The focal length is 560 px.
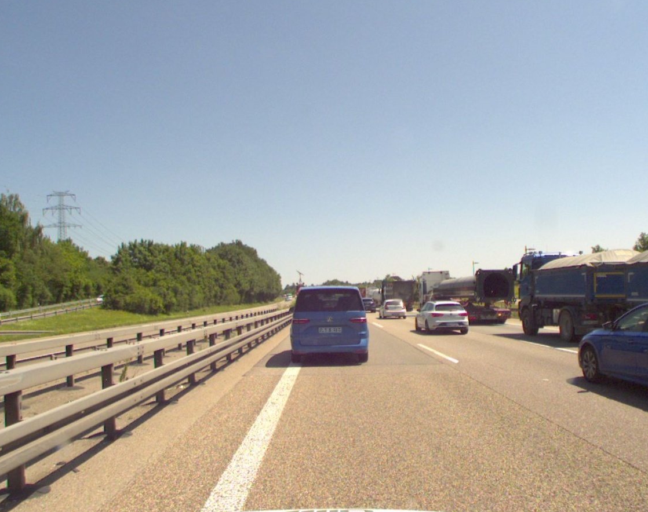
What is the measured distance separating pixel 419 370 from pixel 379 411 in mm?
4477

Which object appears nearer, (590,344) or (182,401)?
(182,401)

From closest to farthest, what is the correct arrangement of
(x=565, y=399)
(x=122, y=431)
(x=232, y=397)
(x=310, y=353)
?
1. (x=122, y=431)
2. (x=565, y=399)
3. (x=232, y=397)
4. (x=310, y=353)

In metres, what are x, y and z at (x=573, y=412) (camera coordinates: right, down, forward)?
(3.22, 2.00, 7.13)

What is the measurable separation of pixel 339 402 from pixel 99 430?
11.0 feet

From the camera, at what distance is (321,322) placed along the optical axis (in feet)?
42.3

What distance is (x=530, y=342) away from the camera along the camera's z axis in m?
18.6

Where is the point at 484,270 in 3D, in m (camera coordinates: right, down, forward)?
(8.85, 0.82, 30.96)

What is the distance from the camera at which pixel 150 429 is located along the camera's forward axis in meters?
6.65

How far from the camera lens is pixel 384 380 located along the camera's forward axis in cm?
1031

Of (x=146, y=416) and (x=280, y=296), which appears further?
(x=280, y=296)

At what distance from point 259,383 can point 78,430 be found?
560cm

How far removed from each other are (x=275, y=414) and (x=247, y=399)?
4.17ft

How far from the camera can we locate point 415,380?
10291mm

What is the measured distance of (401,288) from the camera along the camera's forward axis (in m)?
66.3

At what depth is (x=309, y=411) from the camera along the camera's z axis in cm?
756

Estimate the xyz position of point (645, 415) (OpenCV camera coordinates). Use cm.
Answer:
(403, 198, 695)

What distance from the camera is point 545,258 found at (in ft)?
73.0

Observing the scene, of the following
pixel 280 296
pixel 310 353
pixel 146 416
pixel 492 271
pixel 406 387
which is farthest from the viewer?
pixel 280 296

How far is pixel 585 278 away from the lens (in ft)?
56.7

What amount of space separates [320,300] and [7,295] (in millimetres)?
76120

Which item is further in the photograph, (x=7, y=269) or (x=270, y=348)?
(x=7, y=269)

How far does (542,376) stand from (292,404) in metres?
5.09
